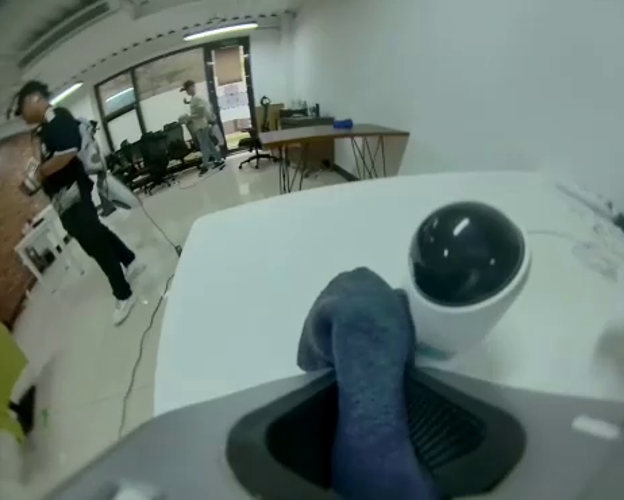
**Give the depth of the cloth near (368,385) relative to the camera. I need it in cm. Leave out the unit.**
6.8

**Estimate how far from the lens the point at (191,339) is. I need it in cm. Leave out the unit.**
17.5

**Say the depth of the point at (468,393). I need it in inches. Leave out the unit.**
2.0

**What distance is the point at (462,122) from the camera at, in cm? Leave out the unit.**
84.7

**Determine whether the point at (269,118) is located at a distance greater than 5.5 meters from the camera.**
No.

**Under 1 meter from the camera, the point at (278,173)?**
No.

